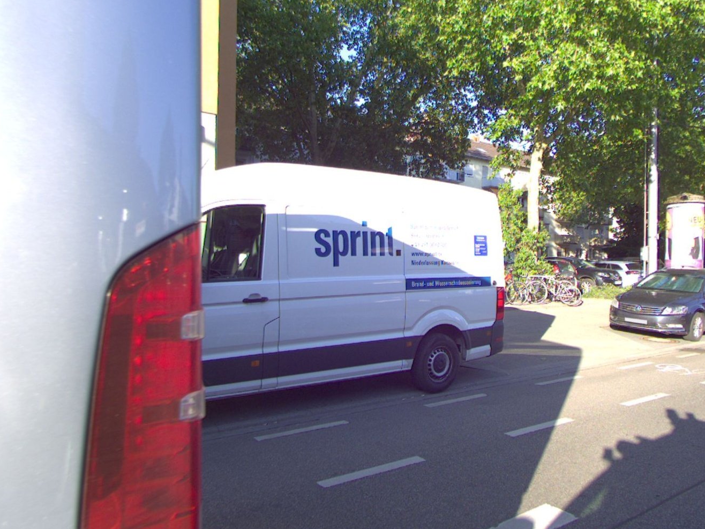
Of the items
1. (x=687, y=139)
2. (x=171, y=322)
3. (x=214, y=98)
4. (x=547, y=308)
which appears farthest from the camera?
(x=687, y=139)

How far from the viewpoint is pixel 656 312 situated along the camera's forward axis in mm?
10805

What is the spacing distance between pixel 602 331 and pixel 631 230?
49.7 m

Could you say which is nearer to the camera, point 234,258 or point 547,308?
point 234,258

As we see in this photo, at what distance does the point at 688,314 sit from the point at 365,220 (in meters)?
8.38

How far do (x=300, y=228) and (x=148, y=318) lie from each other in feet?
5.46

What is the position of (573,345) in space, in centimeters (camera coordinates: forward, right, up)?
(956, 403, -142)

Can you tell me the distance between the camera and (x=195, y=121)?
1.10 m

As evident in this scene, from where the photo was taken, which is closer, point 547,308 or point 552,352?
point 552,352

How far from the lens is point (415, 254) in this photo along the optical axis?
6.22m

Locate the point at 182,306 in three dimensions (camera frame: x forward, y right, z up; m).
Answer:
(4.78, -1.51, -0.36)

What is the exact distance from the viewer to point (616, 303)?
38.5 feet

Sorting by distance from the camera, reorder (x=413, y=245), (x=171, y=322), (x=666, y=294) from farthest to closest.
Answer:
1. (x=666, y=294)
2. (x=413, y=245)
3. (x=171, y=322)

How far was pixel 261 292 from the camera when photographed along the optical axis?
5.18 m

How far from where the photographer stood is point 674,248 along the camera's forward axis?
22250 millimetres

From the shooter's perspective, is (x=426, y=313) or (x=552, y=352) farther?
(x=552, y=352)

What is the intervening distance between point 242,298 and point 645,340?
8.91m

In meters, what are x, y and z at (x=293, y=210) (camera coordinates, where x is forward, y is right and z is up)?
(5.44, -0.60, 0.53)

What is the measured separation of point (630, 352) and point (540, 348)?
161cm

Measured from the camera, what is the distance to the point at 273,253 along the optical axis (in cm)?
527

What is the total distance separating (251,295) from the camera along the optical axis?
5.14 metres

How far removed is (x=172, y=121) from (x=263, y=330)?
4077 millimetres

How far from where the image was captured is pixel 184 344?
189 inches
